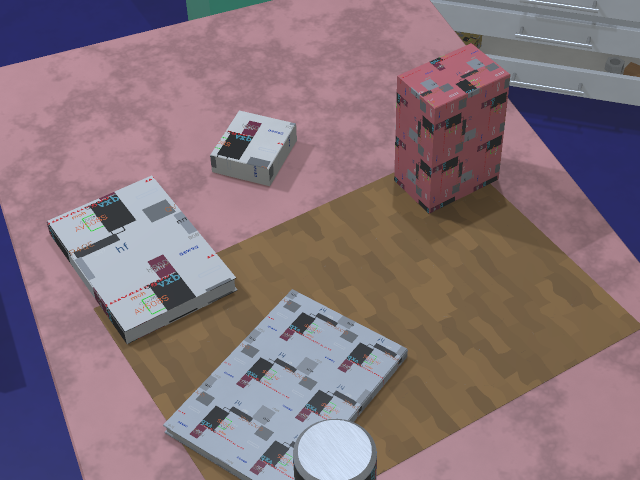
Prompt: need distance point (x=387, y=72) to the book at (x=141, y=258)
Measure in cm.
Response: 42

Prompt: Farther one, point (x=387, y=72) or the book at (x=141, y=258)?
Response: point (x=387, y=72)

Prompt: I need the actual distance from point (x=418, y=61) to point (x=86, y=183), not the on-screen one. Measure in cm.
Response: 43

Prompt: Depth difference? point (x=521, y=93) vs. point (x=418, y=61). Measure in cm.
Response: 141

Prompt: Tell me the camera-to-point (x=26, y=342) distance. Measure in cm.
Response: 239

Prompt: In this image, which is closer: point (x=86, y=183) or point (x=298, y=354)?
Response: point (x=298, y=354)

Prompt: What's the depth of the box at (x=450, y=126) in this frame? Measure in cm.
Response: 122

